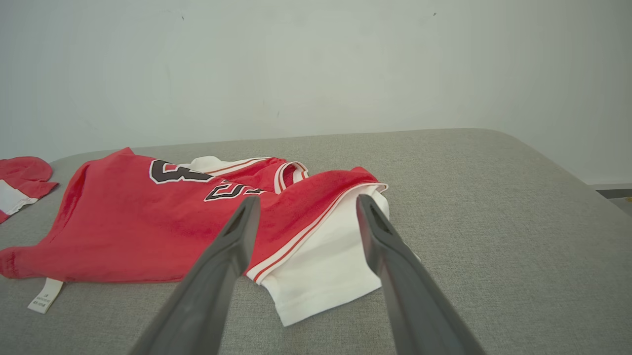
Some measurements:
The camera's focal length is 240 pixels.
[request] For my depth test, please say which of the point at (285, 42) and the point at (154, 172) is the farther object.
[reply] the point at (285, 42)
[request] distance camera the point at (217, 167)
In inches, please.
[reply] 13.7 inches
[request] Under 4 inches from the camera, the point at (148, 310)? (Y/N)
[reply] N
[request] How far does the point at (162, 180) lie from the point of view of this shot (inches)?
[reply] 11.4 inches
